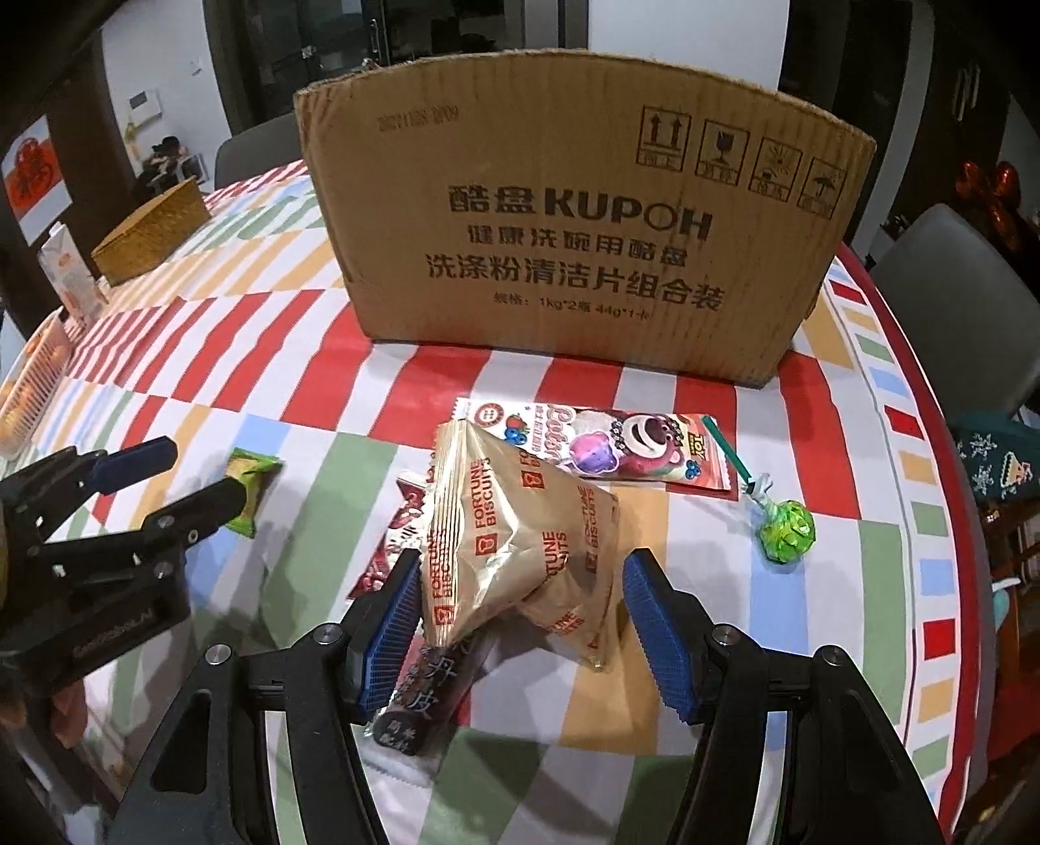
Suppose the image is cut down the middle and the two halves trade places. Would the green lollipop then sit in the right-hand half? No.
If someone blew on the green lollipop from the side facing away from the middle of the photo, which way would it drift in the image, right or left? Left.
